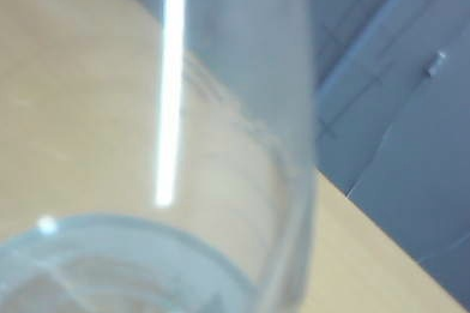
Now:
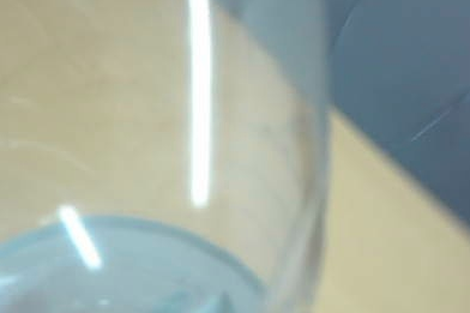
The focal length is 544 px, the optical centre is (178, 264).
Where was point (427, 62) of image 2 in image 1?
[464, 175]
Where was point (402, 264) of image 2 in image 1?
out of view
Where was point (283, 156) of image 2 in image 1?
[288, 228]
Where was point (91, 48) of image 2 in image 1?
[124, 130]
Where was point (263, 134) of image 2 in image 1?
[271, 209]
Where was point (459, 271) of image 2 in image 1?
out of view
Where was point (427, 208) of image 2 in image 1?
[433, 288]
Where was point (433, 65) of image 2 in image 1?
out of view
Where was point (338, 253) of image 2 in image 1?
out of view
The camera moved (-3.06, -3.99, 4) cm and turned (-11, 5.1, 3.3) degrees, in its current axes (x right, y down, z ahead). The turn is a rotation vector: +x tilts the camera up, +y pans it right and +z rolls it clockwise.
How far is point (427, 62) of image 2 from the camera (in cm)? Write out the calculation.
In image 1: (464, 175)
Lens distortion: small
Corrected for the turn = (464, 175) rotated by (11, -5.1, -3.3) degrees = (409, 54)
Disparity in x = 409 - 427 = -18 px
Pixels from centre = 409 - 178 = 231 px
Depth = (focal length × move right - pixels from centre × move ahead) / disparity = (544 × (-3.06) - 231 × 4) / (-18) = (-1664.64 - 924) / (-18) = -2588.64 / (-18) = 143.8 cm
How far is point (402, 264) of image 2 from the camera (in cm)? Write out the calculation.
In image 1: out of view, so can't triangulate
Estimated depth ≈ 40.9 cm
